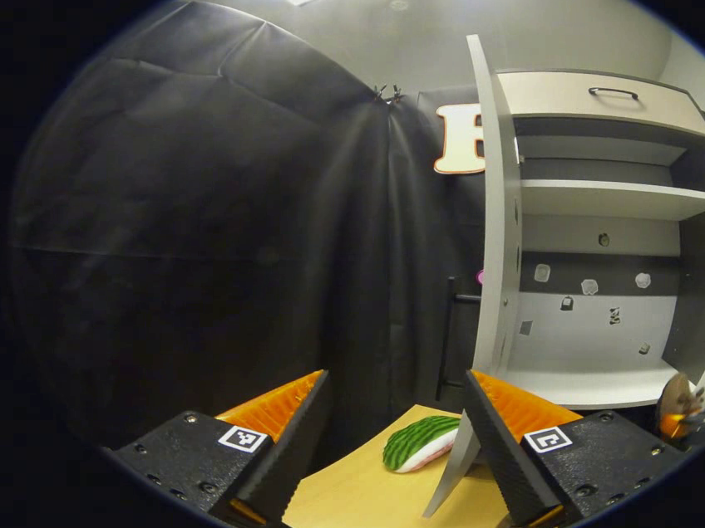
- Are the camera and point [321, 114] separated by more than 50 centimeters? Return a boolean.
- true
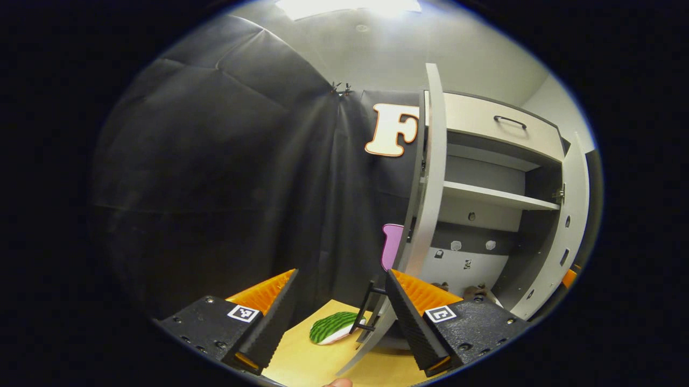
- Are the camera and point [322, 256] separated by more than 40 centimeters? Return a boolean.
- true
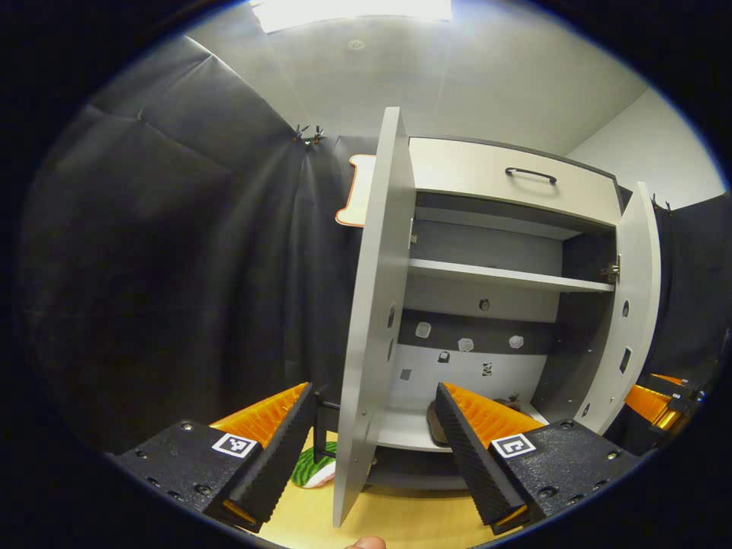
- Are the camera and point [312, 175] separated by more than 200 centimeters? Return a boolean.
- false
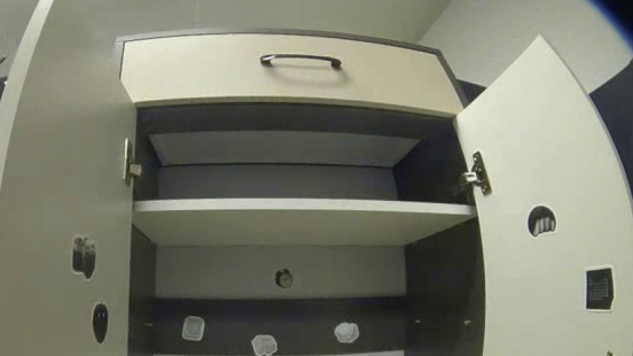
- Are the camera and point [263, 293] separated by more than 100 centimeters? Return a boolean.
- false
